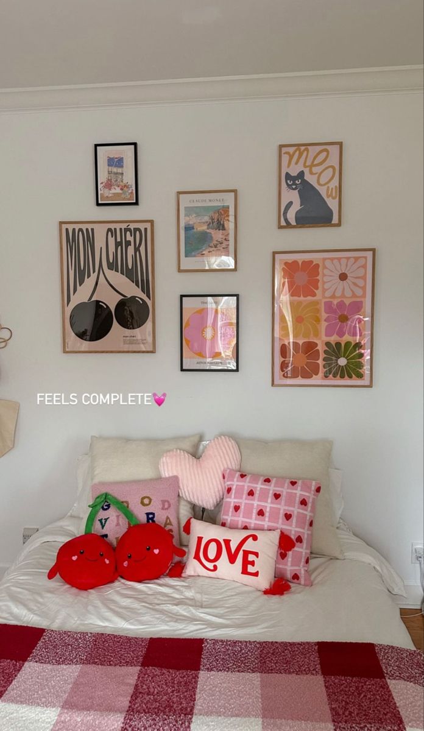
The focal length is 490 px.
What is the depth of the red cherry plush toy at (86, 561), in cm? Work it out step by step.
Opposite edges: (47, 574), (117, 574)
Real span ~ 25.7 cm
Span in the image = 117 - 47 = 70 px
Depth = focal length * real span / span in the image = 490 * 25.7 / 70 = 179.9 cm
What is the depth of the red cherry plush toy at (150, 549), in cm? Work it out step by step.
Opposite edges: (115, 552), (186, 552)
Real span ~ 26.3 cm
Span in the image = 186 - 115 = 71 px
Depth = focal length * real span / span in the image = 490 * 26.3 / 71 = 181.5 cm
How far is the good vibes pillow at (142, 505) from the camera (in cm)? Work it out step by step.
Opposite edges: (91, 501), (179, 501)
Real span ~ 36.1 cm
Span in the image = 179 - 91 = 88 px
Depth = focal length * real span / span in the image = 490 * 36.1 / 88 = 201.0 cm
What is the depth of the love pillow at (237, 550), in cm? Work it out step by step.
Opposite edges: (188, 549), (275, 561)
Real span ~ 32.6 cm
Span in the image = sqrt((275 - 188)**2 + (561 - 549)**2) = 88 px
Depth = focal length * real span / span in the image = 490 * 32.6 / 88 = 181.5 cm
